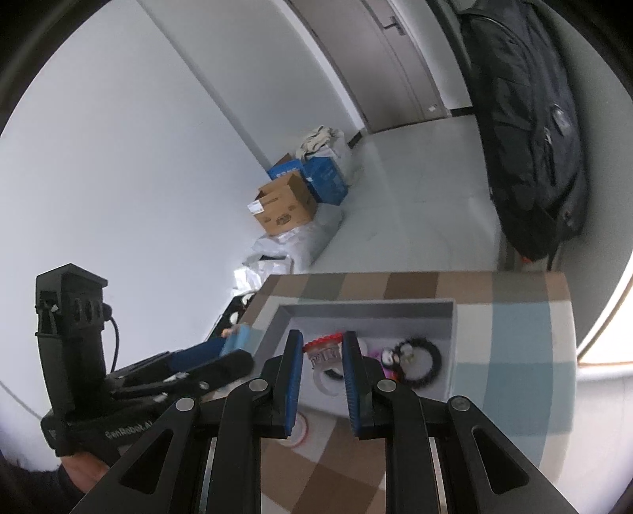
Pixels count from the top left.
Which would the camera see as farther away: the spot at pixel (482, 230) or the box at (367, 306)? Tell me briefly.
The spot at pixel (482, 230).

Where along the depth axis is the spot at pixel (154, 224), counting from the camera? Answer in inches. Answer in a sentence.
It's about 32.8 inches away.

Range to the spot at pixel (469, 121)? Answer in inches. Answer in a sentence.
The depth is 56.3 inches.

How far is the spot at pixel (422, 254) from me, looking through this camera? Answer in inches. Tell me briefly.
Close to 33.2 inches.

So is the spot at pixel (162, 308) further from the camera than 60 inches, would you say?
Nope.

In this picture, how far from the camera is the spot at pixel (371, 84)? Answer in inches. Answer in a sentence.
The camera is 68.0 inches from the spot at pixel (371, 84).

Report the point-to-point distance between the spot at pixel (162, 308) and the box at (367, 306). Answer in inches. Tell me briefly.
Close to 39.2 inches.

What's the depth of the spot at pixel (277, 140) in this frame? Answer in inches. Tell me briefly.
Around 53.6 inches.

